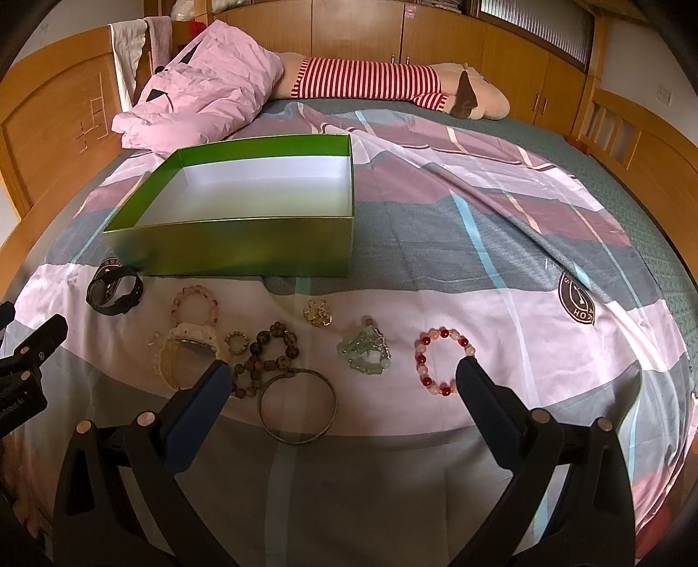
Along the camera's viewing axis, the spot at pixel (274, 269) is 25 cm out.
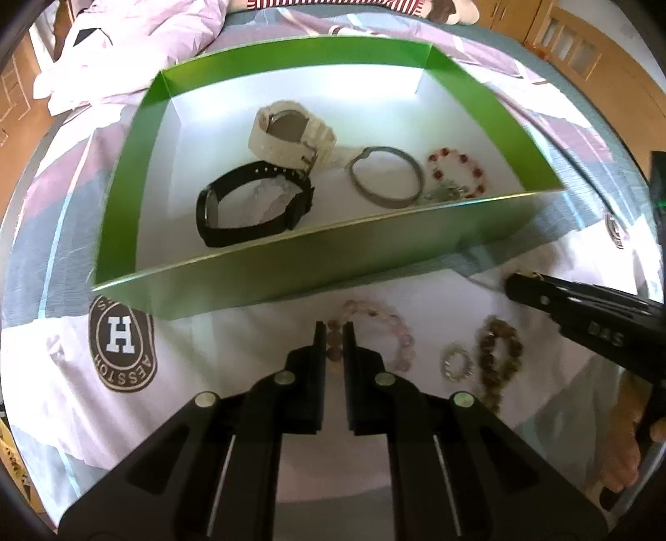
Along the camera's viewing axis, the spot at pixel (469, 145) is 20 cm out.
